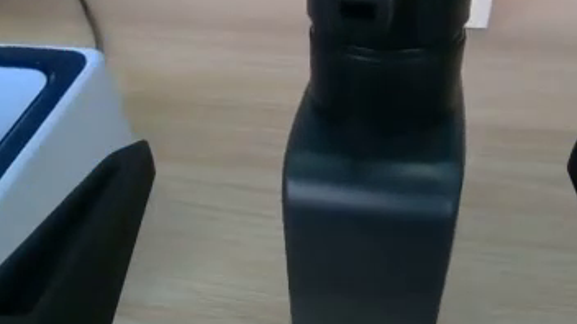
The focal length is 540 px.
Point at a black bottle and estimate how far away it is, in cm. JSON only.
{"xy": [377, 144], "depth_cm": 10.5}
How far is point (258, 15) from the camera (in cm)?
41.1
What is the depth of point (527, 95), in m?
0.32
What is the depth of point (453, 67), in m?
0.10
